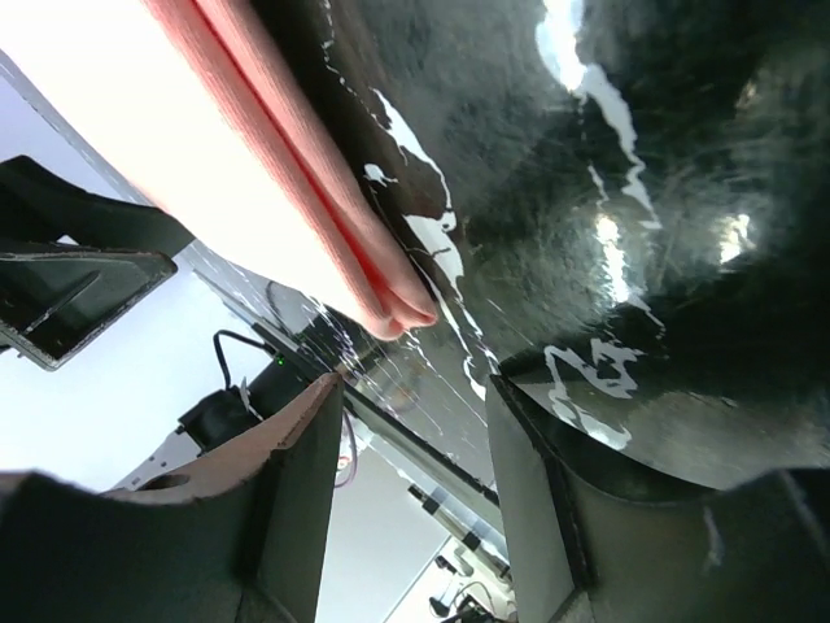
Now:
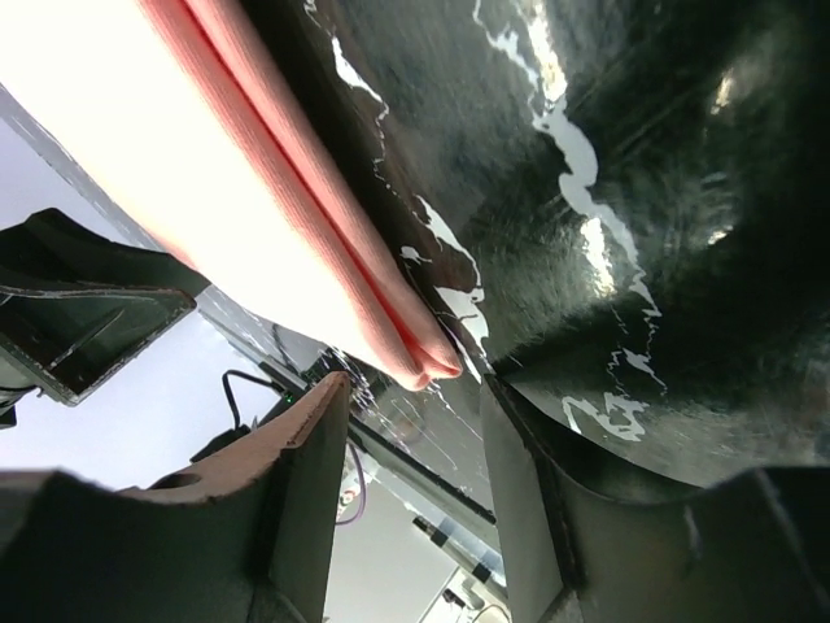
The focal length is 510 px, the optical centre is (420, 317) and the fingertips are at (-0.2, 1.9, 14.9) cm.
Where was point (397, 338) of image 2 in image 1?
[364, 279]
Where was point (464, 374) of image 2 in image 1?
[440, 323]
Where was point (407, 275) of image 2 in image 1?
[374, 203]
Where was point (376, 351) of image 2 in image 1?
[348, 297]
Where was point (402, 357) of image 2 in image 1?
[370, 300]
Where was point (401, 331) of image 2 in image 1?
[367, 269]
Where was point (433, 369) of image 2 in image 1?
[405, 315]
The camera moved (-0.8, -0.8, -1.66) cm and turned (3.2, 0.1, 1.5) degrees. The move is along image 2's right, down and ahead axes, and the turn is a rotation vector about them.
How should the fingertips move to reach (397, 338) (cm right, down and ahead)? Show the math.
Same point in image 1: (364, 279)
Lens distortion: small
Corrected for the turn = (364, 279) rotated by (-3.2, -0.1, -1.5) degrees = (363, 309)
Disparity in x = 363 - 397 = -34 px
Pixels from centre = 363 - 420 = -57 px
Depth = (focal length * move right - pixels from centre * move ahead) / disparity = (510 * (-0.8) - (-57) * (-1.66)) / (-34) = (-408 - 94.62) / (-34) = -502.62 / (-34) = 14.8 cm
Right of the camera = (x - centre x) * depth / focal length = (397 - 420) * 14.8 / 510 = -0.7 cm
Down from the camera = (y - centre y) * depth / focal length = (338 - 317) * 14.8 / 510 = 0.6 cm
From the fingertips = (right, down, depth) - fingertips = (-0.7, 0.6, 14.8) - (-0.2, 1.9, 14.9) = (-0.5, -1.3, -0.1) cm
Is that point where the fingertips would close? maybe
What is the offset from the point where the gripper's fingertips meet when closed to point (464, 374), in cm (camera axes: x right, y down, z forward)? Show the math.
Same point in image 1: (440, 323)
Lens distortion: small
Corrected for the turn = (440, 323) rotated by (-3.2, -0.1, -1.5) degrees = (440, 351)
Disparity in x = 440 - 464 = -24 px
Pixels from centre = 440 - 420 = 20 px
Depth = (focal length * move right - pixels from centre * move ahead) / disparity = (510 * (-0.8) - 20 * (-1.66)) / (-24) = (-408 - (-33.2)) / (-24) = -374.8 / (-24) = 15.6 cm
Right of the camera = (x - centre x) * depth / focal length = (464 - 420) * 15.6 / 510 = 1.3 cm
Down from the camera = (y - centre y) * depth / focal length = (374 - 317) * 15.6 / 510 = 1.7 cm
From the fingertips = (right, down, depth) - fingertips = (1.3, 1.7, 15.6) - (-0.2, 1.9, 14.9) = (1.5, -0.2, 0.7) cm
Is that point where the fingertips would close? maybe
